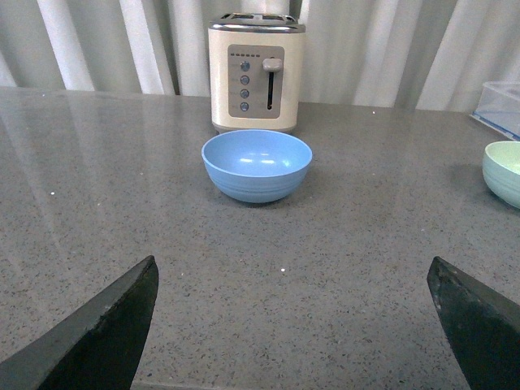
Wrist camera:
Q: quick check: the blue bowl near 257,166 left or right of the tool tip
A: left
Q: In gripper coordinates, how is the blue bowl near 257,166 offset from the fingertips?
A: 0.012 m to the left, 0.118 m down and 0.341 m forward
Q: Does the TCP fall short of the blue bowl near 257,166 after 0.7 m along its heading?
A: no
